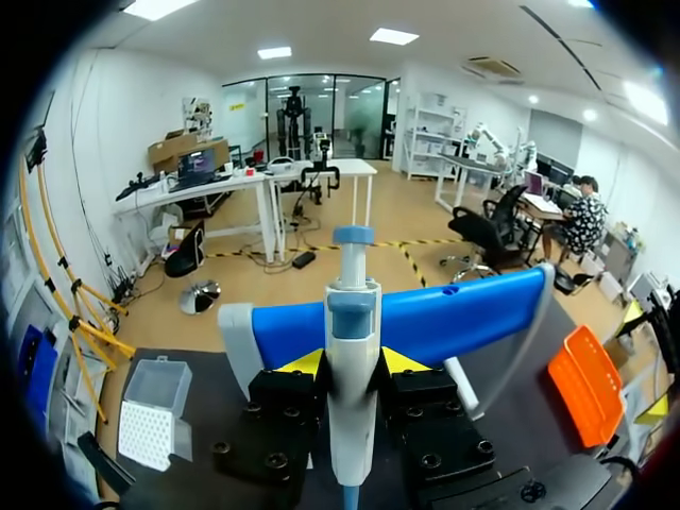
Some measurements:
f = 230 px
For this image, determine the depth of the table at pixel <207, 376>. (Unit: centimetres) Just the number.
31.5
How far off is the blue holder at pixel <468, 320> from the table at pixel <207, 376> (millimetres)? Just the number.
419
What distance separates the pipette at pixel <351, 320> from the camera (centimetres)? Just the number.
8.9
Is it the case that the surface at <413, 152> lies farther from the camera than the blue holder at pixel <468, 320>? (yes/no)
Yes.
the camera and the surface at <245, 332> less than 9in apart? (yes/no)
Yes.
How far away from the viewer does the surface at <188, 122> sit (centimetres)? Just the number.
245.3
